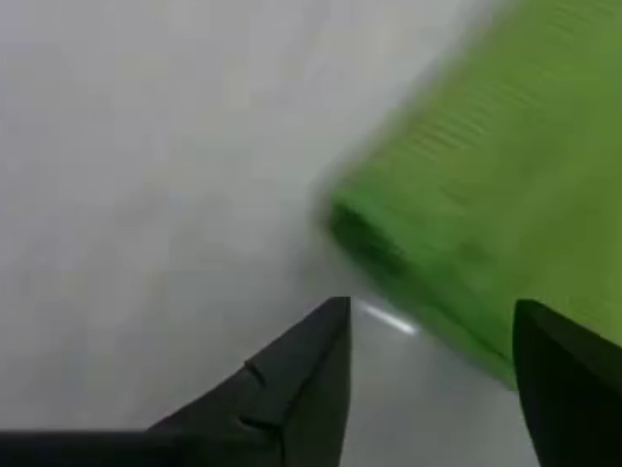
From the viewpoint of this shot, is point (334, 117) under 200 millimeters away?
Yes

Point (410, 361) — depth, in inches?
Approx. 4 inches

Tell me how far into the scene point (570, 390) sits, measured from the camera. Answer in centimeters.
Approx. 8 centimeters

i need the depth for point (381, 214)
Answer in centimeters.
Approx. 12 centimeters

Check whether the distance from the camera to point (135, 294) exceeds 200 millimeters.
No

